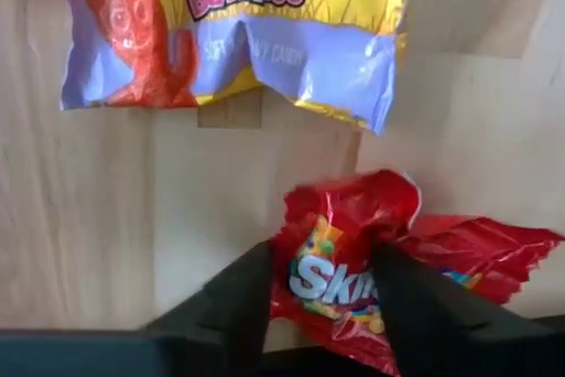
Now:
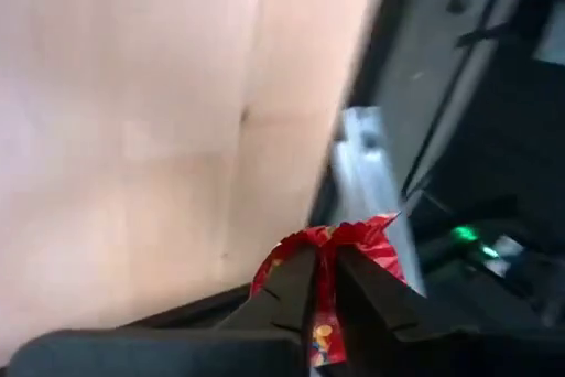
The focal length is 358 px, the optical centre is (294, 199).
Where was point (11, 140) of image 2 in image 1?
[562, 66]
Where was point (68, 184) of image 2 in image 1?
out of view
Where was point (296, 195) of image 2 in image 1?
out of view
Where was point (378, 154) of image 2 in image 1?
out of view
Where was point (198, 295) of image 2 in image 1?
out of view
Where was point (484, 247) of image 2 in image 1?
out of view
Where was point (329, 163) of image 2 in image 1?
out of view
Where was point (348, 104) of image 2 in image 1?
out of view
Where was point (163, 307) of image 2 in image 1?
[550, 306]
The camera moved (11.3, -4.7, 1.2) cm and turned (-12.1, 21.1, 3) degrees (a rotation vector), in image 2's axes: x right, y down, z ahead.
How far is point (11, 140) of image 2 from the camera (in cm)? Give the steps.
Same point in image 1: (562, 66)
Lens distortion: small
With the camera's turn undone = (562, 66) rotated by (12.1, -21.1, -3) degrees = (402, -5)
Disparity in x = 402 - 11 = 391 px
Pixels from centre = 402 - 294 = 108 px
Depth = (focal length * move right - pixels from centre * move ahead) / disparity = (358 * 11.3 - 108 * 1.2) / 391 = (4045.4 - 129.6) / 391 = 3915.8 / 391 = 10.0 cm
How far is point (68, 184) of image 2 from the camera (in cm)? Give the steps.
Same point in image 1: out of view, so can't triangulate
Estimated depth: about 11.4 cm
